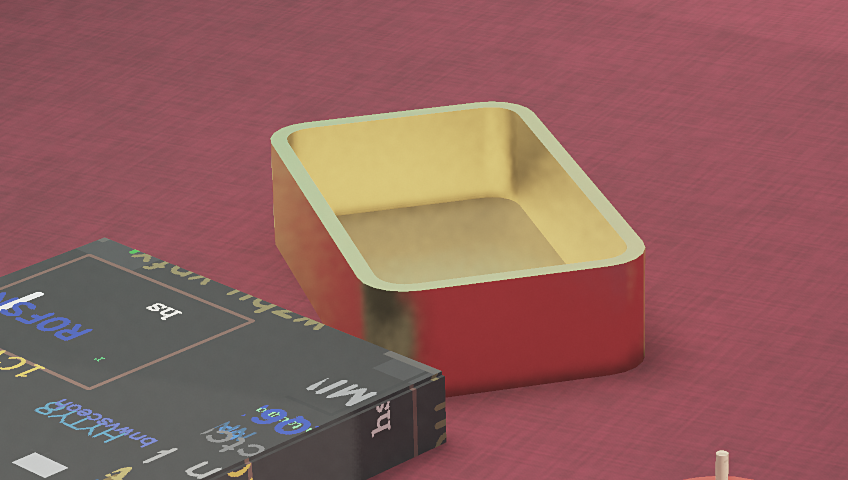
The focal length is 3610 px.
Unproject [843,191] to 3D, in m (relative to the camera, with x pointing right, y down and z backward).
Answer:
(0.120, -0.014, -1.028)

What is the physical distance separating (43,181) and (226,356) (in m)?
0.18

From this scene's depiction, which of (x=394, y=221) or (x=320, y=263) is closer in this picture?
(x=320, y=263)

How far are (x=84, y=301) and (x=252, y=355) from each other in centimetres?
5.7

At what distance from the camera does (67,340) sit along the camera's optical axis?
899 millimetres

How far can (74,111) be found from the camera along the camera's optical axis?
110.2 centimetres

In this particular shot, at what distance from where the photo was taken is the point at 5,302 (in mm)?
922

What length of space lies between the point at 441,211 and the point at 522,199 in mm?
23

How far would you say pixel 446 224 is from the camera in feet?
3.29

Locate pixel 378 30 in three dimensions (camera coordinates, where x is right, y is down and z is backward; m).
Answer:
(-0.015, -0.068, -1.164)

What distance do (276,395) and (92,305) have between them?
0.07 meters

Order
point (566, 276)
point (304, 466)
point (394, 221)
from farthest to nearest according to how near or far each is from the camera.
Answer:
point (394, 221)
point (566, 276)
point (304, 466)

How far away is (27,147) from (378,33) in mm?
140

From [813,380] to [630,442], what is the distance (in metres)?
0.06

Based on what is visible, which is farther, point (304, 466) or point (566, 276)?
point (566, 276)

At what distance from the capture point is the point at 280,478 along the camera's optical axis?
2.770 ft

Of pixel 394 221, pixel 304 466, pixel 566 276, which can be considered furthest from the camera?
pixel 394 221

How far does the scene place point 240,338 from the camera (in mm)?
898

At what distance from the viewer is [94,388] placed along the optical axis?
2.864 ft

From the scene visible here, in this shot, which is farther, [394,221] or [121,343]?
[394,221]

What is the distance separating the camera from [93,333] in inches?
35.54

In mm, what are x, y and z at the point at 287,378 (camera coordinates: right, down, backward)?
(-33, 34, -876)

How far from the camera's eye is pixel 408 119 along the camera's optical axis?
1.01 meters
